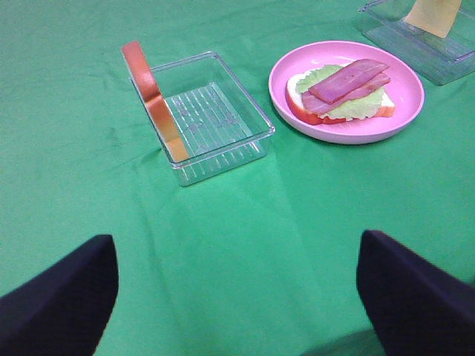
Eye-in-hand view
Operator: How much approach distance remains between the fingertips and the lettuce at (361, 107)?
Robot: about 15.0 inches
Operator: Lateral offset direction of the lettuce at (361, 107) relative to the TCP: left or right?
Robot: right
